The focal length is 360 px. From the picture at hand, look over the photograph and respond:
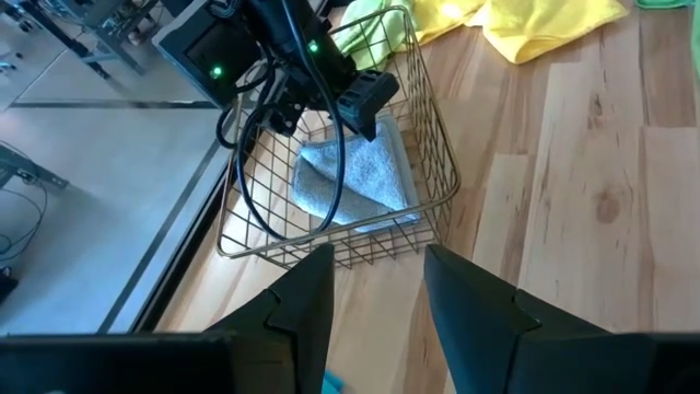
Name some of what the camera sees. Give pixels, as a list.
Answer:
- basket (431,130)

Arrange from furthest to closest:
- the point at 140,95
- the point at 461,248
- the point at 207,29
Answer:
the point at 140,95, the point at 461,248, the point at 207,29

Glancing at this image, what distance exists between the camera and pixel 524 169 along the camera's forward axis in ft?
1.26

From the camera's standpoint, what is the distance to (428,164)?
1.432ft

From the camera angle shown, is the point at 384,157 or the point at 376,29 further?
the point at 376,29

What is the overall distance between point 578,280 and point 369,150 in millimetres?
231

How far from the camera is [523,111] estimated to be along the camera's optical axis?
42.5 cm

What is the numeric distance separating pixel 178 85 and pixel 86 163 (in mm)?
921

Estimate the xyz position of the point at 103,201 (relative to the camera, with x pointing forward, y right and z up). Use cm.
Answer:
(234.9, -166.7, -1.4)

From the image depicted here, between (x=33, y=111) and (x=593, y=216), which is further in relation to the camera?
(x=33, y=111)

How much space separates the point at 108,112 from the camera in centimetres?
305.9

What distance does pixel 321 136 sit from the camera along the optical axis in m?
0.53

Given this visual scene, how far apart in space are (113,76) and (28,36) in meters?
1.68

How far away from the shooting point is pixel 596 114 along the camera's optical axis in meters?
0.39

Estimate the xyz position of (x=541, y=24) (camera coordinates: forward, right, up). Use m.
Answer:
(0.471, 0.255, 0.235)

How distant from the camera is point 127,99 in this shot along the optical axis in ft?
10.09

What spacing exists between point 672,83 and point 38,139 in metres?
4.30

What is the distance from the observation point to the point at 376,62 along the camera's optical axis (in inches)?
22.50
